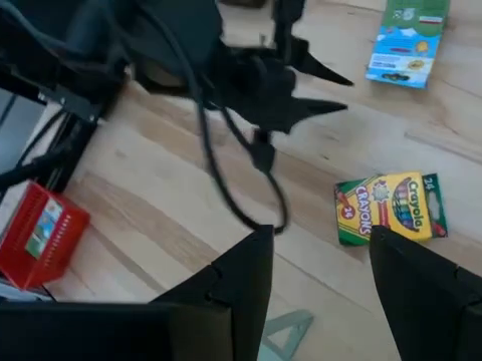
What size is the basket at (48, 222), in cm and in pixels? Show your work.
Real span ≈ 16.0 cm
Edge pixels: (17, 287), (62, 197)
Span in the image = sqrt((62 - 17)^2 + (287 - 197)^2) = 101 px
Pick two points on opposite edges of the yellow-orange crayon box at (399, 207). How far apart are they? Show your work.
Real span ≈ 11.4 cm
Edge pixels: (336, 214), (441, 204)
Span in the image = sqrt((441 - 336)^2 + (214 - 204)^2) = 105 px
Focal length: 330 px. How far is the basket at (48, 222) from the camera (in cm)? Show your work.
Depth = focal length * real span / span in the image = 330 * 16.0 / 101 = 52.3 cm
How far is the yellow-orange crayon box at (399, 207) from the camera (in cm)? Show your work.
Depth = focal length * real span / span in the image = 330 * 11.4 / 105 = 35.8 cm
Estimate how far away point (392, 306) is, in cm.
8.9
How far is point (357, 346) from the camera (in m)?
0.36
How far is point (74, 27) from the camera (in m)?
0.24
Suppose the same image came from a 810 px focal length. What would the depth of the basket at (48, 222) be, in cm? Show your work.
Depth = focal length * real span / span in the image = 810 * 16.0 / 101 = 128.3 cm
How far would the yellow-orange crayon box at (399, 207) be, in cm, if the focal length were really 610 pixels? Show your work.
Depth = focal length * real span / span in the image = 610 * 11.4 / 105 = 66.2 cm
